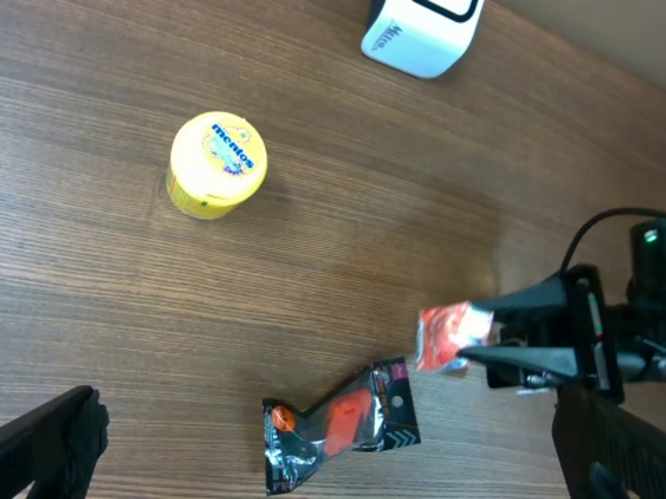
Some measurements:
The distance between the lens and the point at column 575, row 448 is 87 mm.
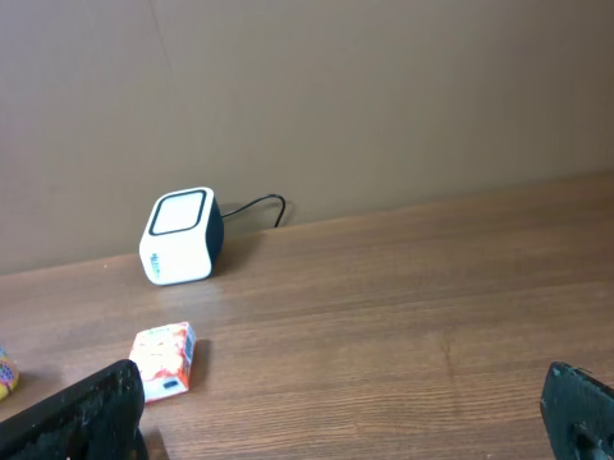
The distance between the lens and the point at column 227, row 162 is 632 mm.
